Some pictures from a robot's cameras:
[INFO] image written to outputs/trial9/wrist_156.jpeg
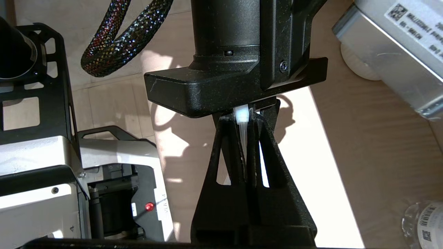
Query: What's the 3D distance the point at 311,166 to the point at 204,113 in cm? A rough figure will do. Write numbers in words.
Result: Twenty-two centimetres.
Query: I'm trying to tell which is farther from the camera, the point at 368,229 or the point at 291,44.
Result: The point at 368,229.
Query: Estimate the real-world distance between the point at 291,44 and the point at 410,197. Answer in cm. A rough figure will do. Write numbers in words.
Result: Twenty-nine centimetres.
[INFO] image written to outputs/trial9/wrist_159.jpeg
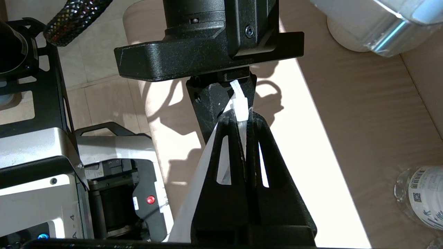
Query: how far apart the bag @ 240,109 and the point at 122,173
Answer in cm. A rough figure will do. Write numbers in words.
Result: Eighty-four centimetres.
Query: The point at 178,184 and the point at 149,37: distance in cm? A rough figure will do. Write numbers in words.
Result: Twenty centimetres.
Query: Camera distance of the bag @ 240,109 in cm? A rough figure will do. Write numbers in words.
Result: Thirteen centimetres.
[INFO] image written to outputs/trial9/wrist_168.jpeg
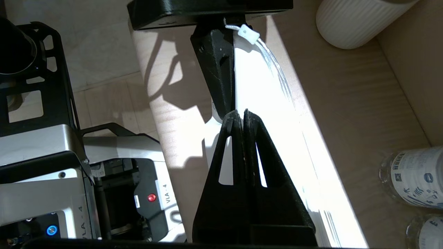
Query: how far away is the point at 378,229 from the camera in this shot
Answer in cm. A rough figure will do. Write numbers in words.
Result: Twenty-eight centimetres.
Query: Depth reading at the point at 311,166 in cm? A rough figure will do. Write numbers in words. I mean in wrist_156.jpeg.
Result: Twenty-eight centimetres.
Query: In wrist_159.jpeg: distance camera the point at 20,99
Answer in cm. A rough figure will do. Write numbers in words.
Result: Forty-three centimetres.
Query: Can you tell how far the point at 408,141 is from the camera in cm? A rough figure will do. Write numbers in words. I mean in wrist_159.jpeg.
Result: Twenty-nine centimetres.
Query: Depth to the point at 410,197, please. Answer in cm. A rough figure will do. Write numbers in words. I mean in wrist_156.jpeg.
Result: Twenty-eight centimetres.
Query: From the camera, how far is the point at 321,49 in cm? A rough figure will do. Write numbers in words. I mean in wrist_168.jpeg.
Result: Thirty-four centimetres.
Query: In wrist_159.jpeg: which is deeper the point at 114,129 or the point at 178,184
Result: The point at 114,129.
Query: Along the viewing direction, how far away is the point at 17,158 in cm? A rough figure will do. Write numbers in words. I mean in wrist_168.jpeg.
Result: Forty centimetres.
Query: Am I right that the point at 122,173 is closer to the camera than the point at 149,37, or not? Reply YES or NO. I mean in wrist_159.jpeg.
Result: NO.
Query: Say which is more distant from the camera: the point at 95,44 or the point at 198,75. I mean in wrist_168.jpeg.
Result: The point at 95,44.
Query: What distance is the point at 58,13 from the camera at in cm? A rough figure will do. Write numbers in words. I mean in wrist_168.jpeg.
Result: One hundred thirty-six centimetres.
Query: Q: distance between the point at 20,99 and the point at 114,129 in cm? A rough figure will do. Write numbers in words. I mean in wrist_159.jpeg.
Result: Forty-three centimetres.
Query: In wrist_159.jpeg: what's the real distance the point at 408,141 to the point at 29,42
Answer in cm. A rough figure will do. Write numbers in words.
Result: Sixty-six centimetres.
